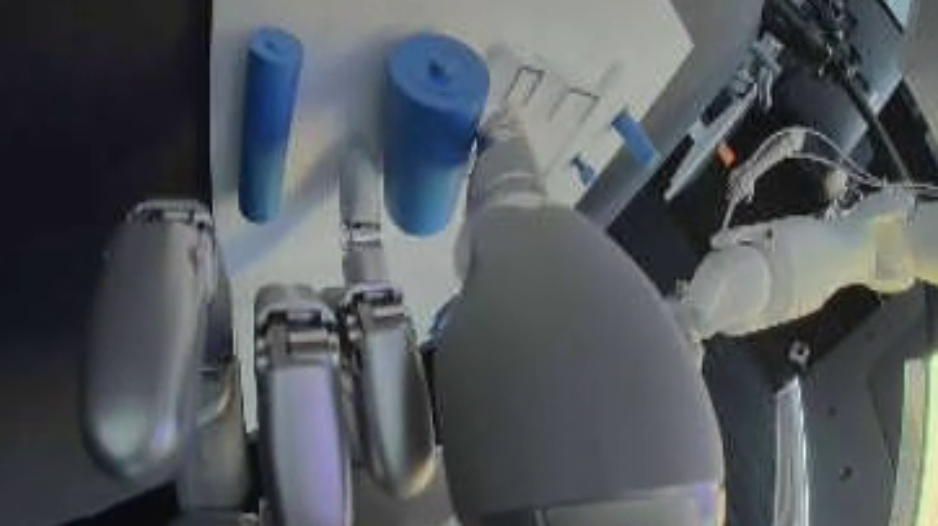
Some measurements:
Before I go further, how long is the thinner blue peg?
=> It's about 5cm long.
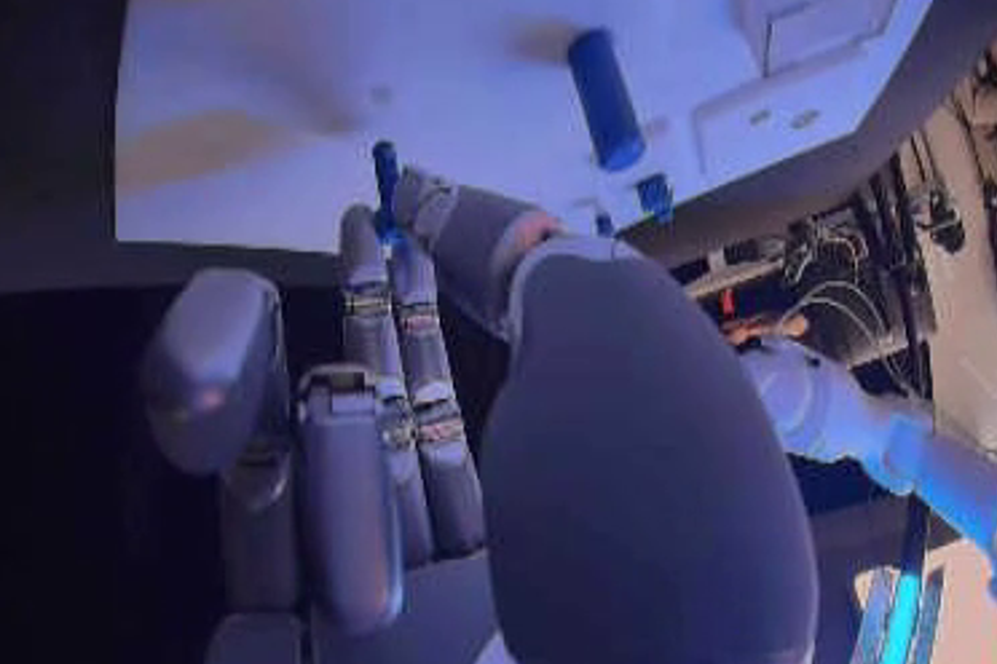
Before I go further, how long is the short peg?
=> It's about 4cm long.
